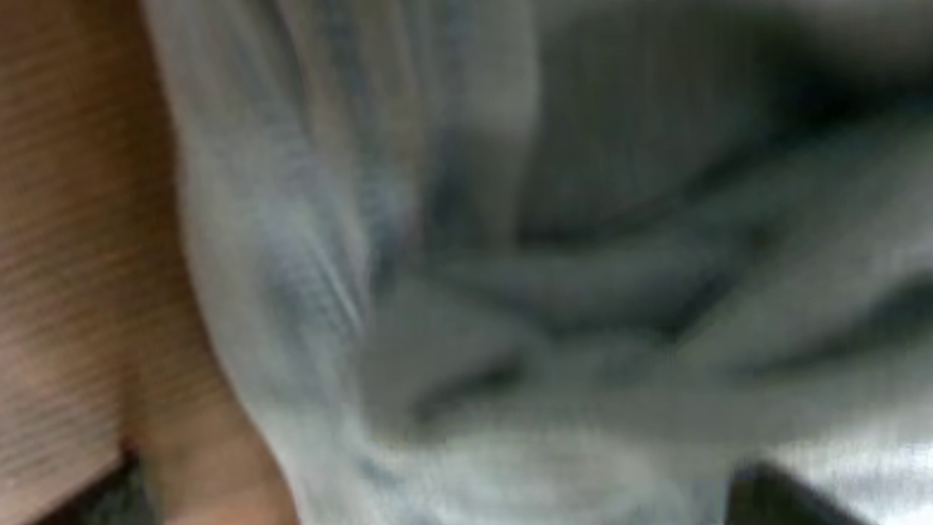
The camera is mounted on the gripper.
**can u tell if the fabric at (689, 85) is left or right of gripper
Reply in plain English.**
Right, that's it.

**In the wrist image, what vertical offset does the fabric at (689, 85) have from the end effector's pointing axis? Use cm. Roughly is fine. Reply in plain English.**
That's 5 cm up, gripper frame.

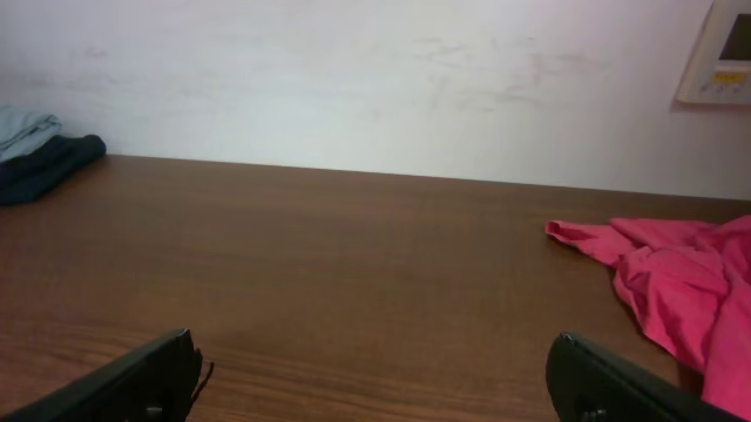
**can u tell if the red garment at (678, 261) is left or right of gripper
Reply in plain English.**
Right, that's it.

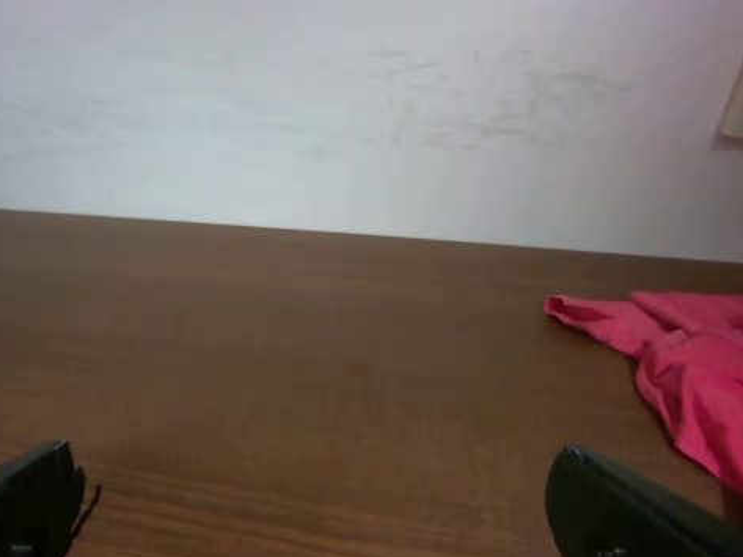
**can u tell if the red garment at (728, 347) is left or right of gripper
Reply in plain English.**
Right, that's it.

